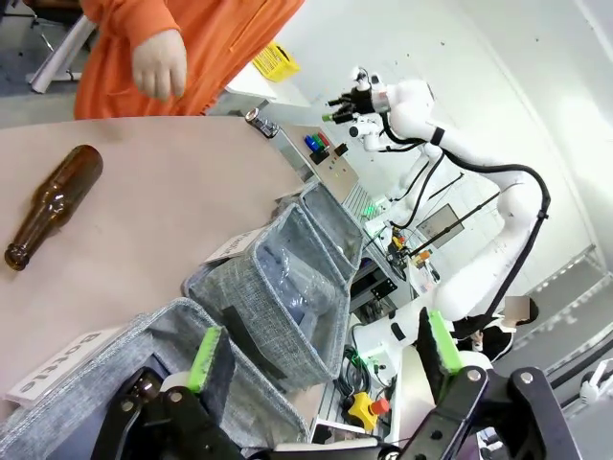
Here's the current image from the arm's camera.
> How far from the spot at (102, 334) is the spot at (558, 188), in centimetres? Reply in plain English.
The direct distance between the spot at (558, 188) and the spot at (102, 334) works out to 376.4 centimetres.
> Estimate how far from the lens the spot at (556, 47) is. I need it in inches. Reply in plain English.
Looking through the camera, the spot at (556, 47) is about 67.5 inches away.
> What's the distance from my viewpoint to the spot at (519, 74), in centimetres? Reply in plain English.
Looking through the camera, the spot at (519, 74) is about 241.9 centimetres away.
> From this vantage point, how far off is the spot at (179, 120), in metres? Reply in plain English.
Along the camera's viewing axis, the spot at (179, 120) is 0.709 metres out.
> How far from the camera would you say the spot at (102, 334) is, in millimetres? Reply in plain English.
In camera coordinates, the spot at (102, 334) has a depth of 267 millimetres.
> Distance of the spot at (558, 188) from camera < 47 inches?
No
